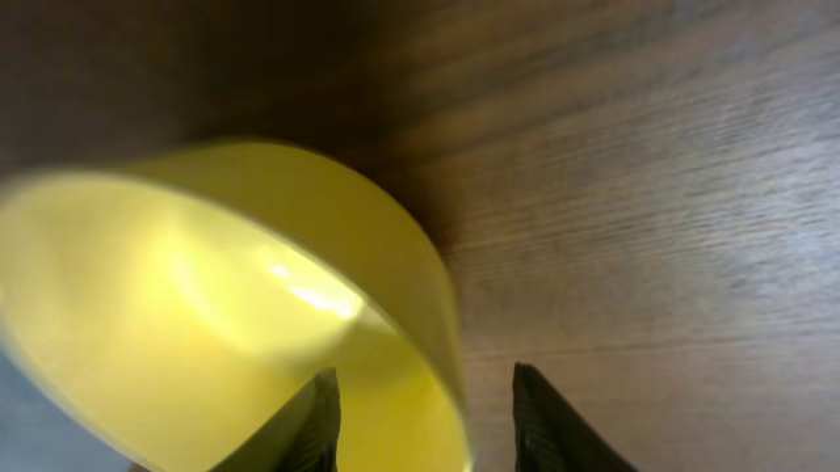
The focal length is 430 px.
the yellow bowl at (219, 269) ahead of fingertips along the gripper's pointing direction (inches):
2
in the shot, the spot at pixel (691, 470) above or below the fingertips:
below
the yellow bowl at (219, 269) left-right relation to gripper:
left
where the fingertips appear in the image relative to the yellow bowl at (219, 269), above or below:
below
